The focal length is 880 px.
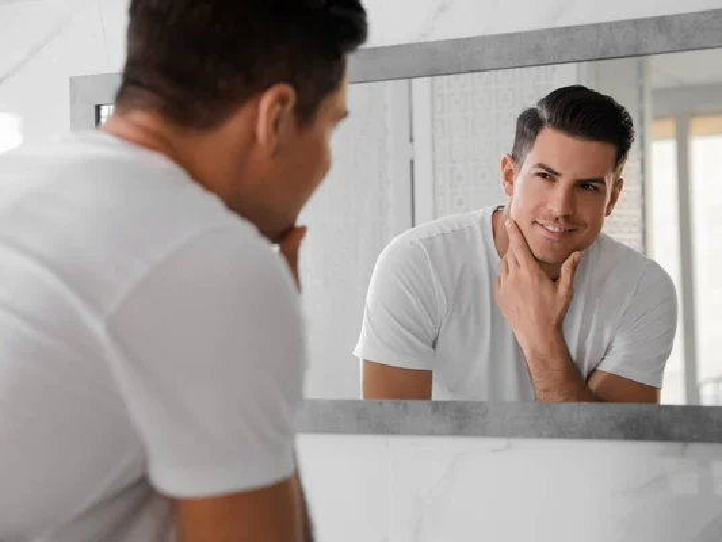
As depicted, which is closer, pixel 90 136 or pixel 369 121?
pixel 90 136

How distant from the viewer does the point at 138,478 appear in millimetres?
612

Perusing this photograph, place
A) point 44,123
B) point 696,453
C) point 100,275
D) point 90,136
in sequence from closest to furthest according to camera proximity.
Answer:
point 100,275 < point 90,136 < point 696,453 < point 44,123

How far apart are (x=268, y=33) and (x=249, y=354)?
225mm

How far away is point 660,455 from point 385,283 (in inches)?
17.7

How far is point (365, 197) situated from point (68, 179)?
79cm

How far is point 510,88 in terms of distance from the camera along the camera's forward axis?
4.13ft

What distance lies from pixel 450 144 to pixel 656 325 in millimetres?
386

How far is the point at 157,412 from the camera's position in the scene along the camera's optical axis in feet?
1.71

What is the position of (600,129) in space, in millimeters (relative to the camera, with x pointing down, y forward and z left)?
(-193, 1203, -327)

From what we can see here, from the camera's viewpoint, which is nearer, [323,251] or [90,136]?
[90,136]

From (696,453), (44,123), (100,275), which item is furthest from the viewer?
(44,123)

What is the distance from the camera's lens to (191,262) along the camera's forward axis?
52 centimetres

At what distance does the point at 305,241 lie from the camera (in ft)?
4.47

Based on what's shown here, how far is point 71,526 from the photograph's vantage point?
0.60m

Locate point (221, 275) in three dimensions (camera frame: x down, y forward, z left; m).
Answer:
(0.00, 0.52, 0.08)

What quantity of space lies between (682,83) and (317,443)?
2.43ft

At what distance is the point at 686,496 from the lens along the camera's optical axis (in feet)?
3.90

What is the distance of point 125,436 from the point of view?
562mm

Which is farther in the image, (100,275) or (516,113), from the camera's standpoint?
(516,113)

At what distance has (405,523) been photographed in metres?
1.31

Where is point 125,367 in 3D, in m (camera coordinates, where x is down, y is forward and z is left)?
(0.06, 0.51, 0.14)

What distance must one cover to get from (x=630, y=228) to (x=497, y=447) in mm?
359
